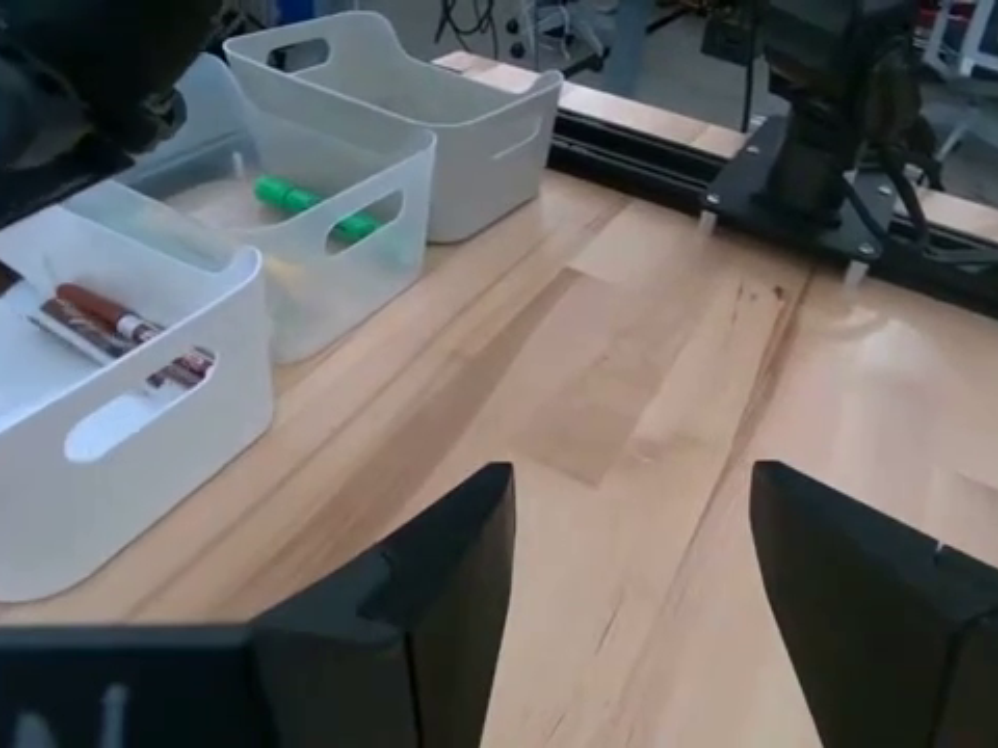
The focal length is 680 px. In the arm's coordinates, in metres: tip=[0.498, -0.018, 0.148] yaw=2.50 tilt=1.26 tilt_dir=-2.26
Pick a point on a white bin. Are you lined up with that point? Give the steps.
White bin: at (491, 123)
Going straight down, the gripper lands: below the picture
Offset right in the picture ~ -0.055 m
Offset up in the picture ~ 0.332 m
Picture right, in the arm's axes = (cos(yaw), sin(yaw)) = (cos(2.50), sin(2.50)) = (-0.801, 0.598)
Picture up, in the arm's axes = (-sin(yaw), cos(yaw)) = (-0.598, -0.801)
Move = offset right * picture right + offset up * picture up = -0.055 * (-0.801, 0.598) + 0.332 * (-0.598, -0.801) = (-0.154, -0.299) m
Target = tip + move = (0.498, -0.018) + (-0.154, -0.299) = (0.344, -0.317) m
Distance to move = sqrt((-0.154)**2 + (-0.299)**2) = 0.336 m
Lined up (within 0.02 m)? 0.336 >= 0.02, so no
